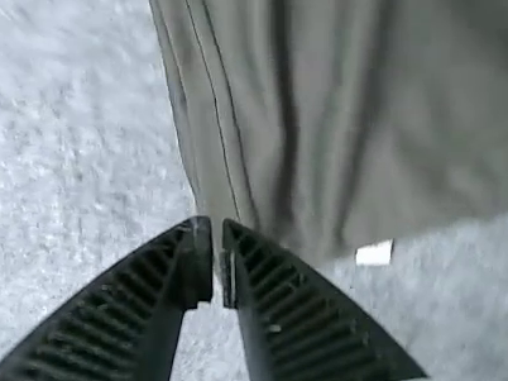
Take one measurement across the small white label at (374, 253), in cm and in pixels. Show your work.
Real size ~ 1.5 cm
Endpoints: (355, 253), (391, 253)
Size in pixels = 391 - 355 = 36 px
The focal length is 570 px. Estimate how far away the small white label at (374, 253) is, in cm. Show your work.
Depth = focal length * real size / size in pixels = 570 * 1.5 / 36 = 23.8 cm
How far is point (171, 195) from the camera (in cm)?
24.3
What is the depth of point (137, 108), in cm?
23.9
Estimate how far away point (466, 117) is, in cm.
22.9
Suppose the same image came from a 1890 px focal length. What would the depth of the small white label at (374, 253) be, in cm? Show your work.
Depth = focal length * real size / size in pixels = 1890 * 1.5 / 36 = 78.8 cm
